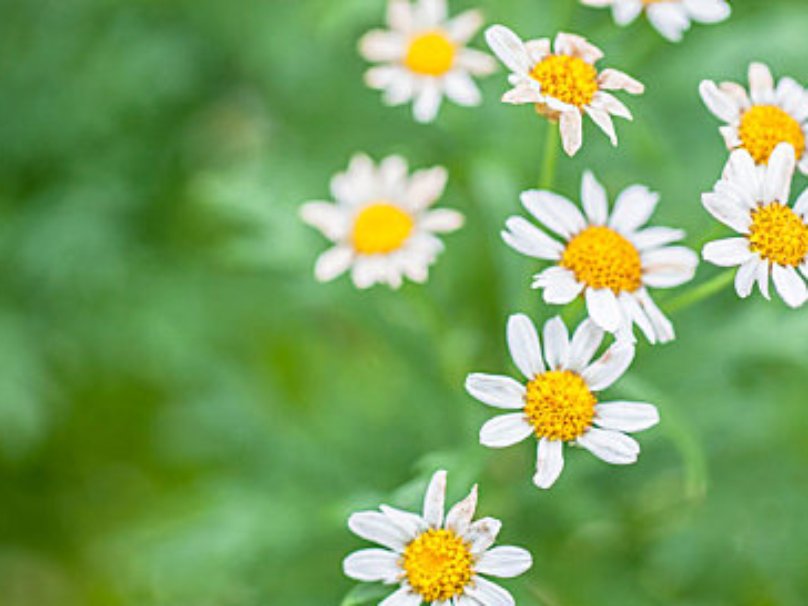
the flower head at (604, 256) estimated length (mm): 24
the yellow pollen disc at (602, 260) distance from the green stem at (700, 291) (mm): 15
the daisy flower at (562, 396) span across (mm): 21
viewer distance to the green stem at (700, 291) (mm): 192
